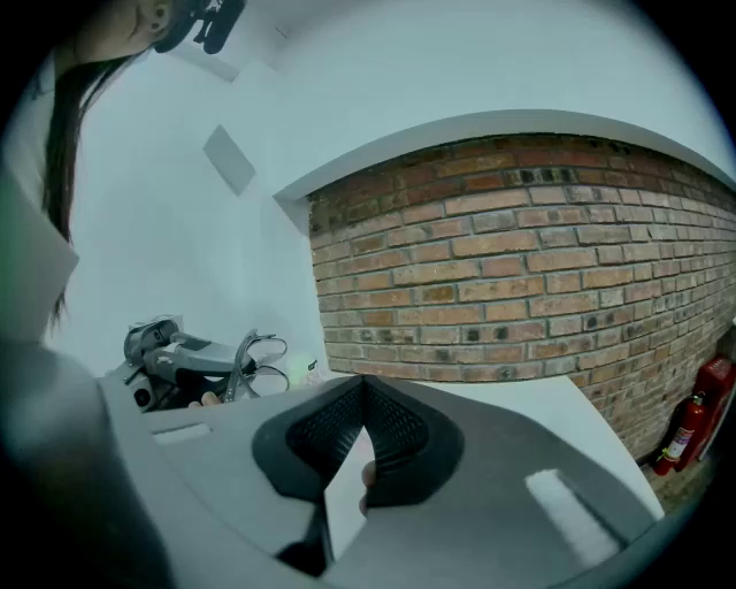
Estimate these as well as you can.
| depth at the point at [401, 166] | 18.4 in |
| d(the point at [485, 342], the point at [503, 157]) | 20.9 in |
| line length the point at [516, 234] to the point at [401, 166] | 15.3 in |
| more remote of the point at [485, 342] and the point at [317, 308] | the point at [317, 308] |
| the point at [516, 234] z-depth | 14.3 in |
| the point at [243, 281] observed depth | 17.9 in |
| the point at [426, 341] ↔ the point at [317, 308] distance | 15.9 in |
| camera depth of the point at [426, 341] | 18.9 in |
